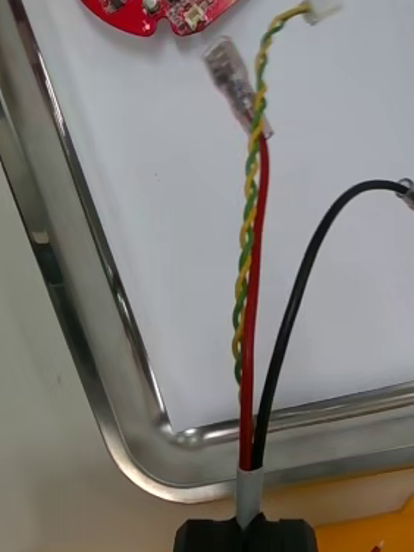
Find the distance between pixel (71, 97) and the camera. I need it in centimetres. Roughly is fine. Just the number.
28
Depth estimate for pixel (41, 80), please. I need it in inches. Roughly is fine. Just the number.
11
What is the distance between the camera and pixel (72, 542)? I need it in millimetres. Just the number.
347
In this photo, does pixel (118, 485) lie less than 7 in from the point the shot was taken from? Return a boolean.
false
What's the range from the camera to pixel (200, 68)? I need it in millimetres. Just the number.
261
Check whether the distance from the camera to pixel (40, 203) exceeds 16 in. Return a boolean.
false
